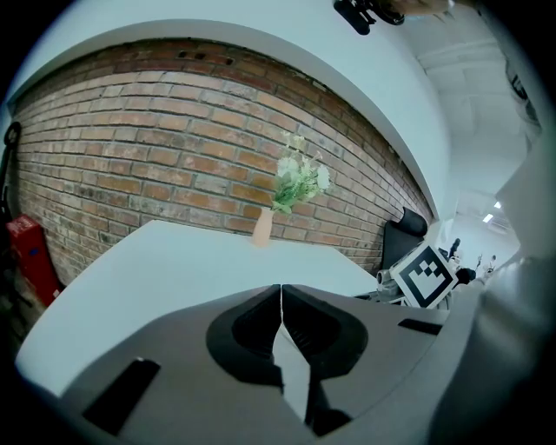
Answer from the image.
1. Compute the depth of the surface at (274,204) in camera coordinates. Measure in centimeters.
about 38.4 centimeters
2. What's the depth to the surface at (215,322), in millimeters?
about 49 millimeters
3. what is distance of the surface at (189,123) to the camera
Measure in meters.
about 0.314 meters
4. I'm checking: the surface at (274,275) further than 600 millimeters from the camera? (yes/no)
no
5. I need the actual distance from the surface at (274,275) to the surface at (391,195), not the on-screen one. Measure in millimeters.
about 943 millimeters
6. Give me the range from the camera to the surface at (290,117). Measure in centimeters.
about 40.9 centimeters
